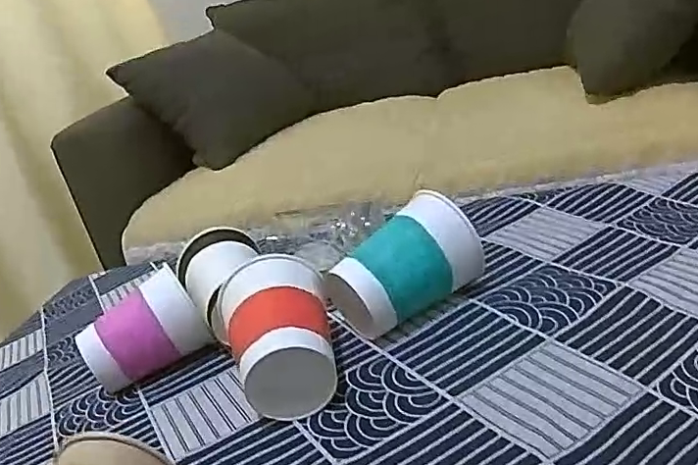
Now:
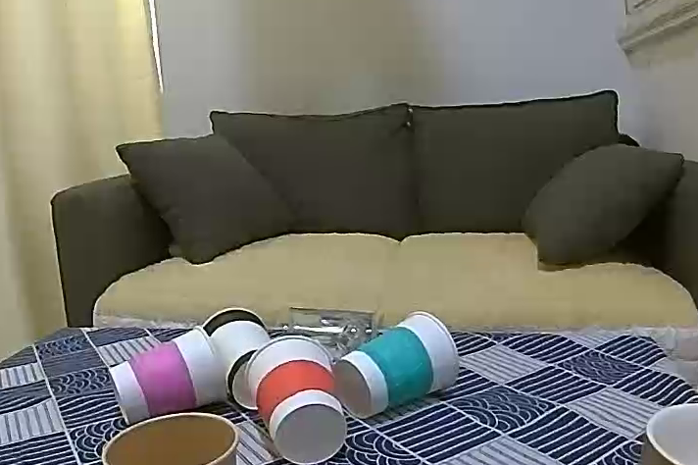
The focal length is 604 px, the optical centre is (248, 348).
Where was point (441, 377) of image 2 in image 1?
[463, 269]
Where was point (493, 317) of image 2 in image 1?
[545, 166]
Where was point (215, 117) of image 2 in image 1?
[211, 13]
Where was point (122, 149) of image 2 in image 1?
[113, 72]
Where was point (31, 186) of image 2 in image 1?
[37, 135]
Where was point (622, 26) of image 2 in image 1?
out of view
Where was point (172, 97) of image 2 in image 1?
[166, 5]
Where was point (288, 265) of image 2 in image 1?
[314, 150]
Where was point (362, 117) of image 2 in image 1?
out of view
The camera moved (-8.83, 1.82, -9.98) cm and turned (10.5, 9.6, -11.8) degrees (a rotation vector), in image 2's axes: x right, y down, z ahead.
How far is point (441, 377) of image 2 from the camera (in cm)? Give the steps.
In image 1: (463, 269)
Lens distortion: too large to triangulate
Depth by eye ≈ 49.7 cm
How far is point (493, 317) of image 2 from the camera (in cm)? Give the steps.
In image 1: (545, 166)
Lens distortion: too large to triangulate
Depth by eye ≈ 90.4 cm
